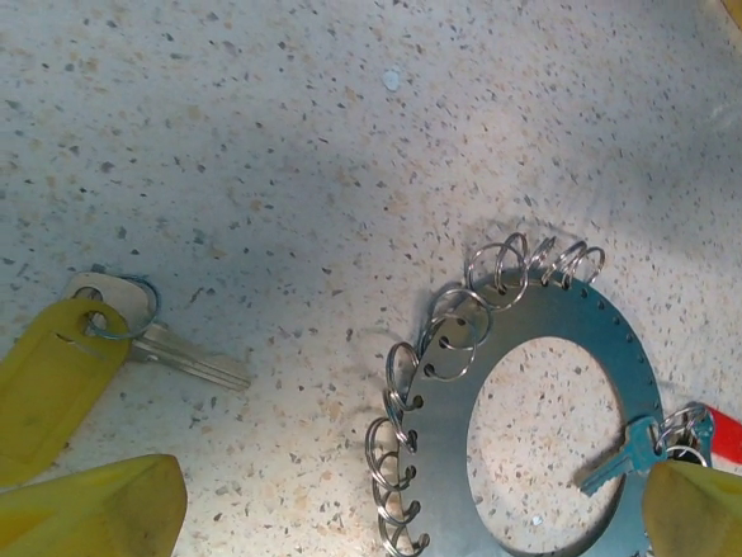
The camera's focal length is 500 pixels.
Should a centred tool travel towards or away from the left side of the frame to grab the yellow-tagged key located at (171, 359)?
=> towards
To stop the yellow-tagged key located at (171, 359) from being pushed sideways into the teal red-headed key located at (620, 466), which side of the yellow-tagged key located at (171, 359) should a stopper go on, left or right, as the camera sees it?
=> right
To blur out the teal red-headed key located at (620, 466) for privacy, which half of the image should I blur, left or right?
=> right
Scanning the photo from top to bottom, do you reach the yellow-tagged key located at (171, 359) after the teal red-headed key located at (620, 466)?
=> no
